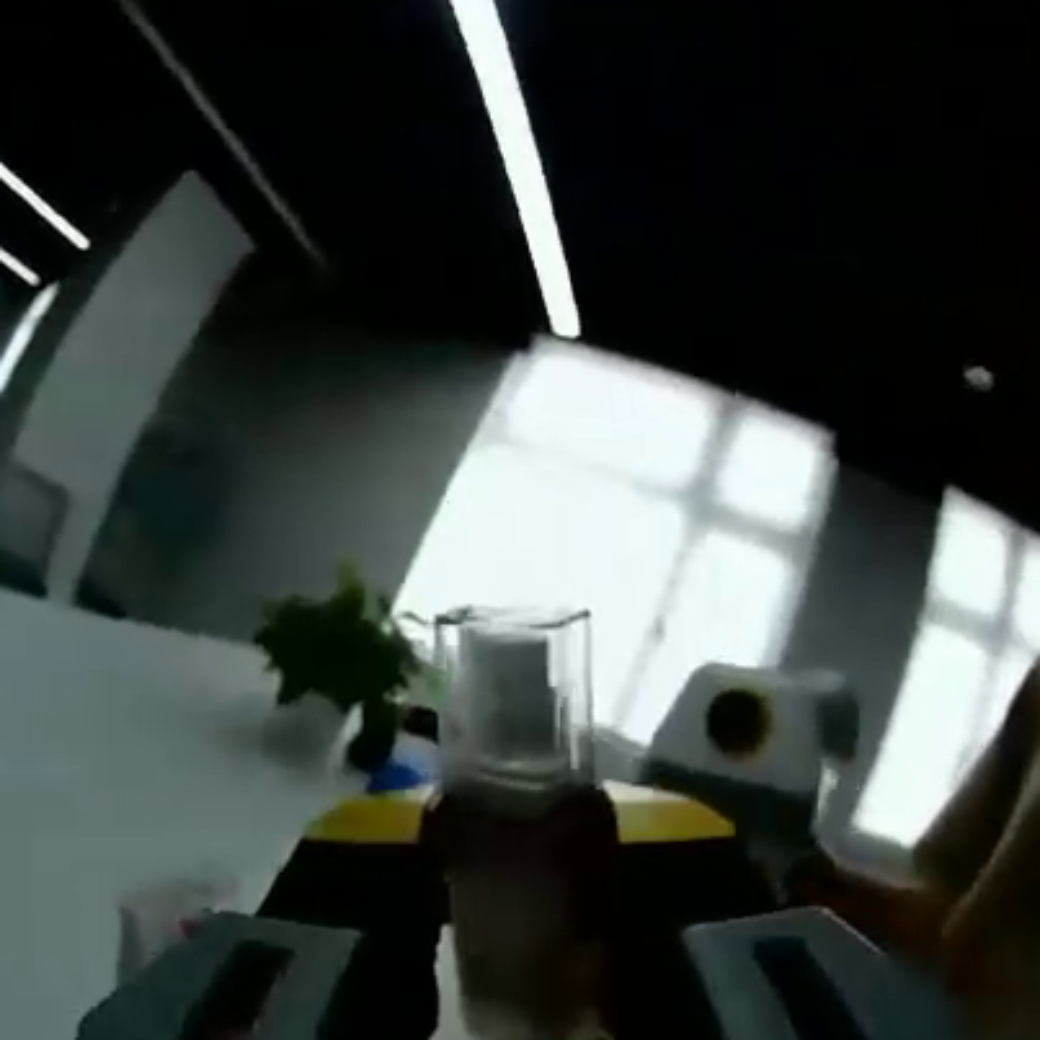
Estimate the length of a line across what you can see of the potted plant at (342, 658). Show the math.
Actual size ≈ 33.3 cm
Edges: (277, 602), (398, 707)
Size in pixels = sqrt((398 - 277)^2 + (707 - 602)^2) = 160 px
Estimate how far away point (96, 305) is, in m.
1.83
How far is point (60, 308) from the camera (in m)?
1.84
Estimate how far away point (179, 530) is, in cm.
282.9
